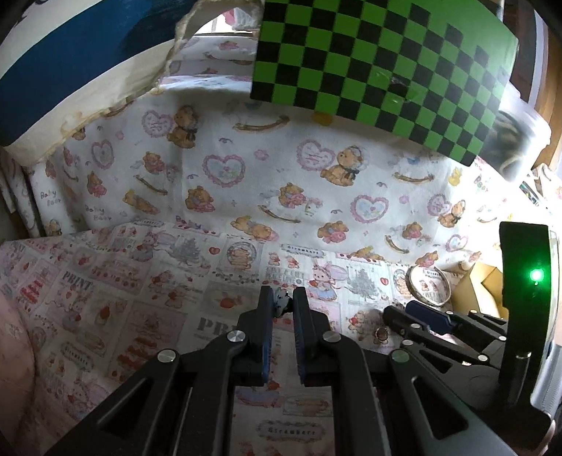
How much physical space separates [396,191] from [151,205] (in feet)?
0.78

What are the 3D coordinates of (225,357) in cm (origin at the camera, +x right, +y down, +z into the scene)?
(-1.8, 4.2, 6.4)

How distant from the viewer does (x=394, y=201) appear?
0.18m

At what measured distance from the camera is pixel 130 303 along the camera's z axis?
14.9 cm

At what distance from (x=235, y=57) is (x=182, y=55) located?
0.07 m

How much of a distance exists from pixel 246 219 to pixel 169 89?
136 mm

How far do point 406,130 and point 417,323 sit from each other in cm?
14.0

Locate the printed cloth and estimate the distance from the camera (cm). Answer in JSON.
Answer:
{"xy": [134, 283], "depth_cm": 16.4}

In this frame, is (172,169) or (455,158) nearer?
(455,158)

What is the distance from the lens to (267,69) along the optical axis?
10.6 cm

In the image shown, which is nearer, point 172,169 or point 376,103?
point 376,103

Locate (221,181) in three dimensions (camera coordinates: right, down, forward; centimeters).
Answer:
(-5.1, -4.0, 18.6)

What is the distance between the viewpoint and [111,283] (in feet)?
0.52

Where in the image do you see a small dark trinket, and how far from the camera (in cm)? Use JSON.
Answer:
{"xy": [281, 301], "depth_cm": 11.7}

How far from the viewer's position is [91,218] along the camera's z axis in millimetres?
211

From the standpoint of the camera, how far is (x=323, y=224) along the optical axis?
0.687ft

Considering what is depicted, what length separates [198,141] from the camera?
0.529ft

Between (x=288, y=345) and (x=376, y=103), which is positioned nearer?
(x=376, y=103)

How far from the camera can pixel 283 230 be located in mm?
218
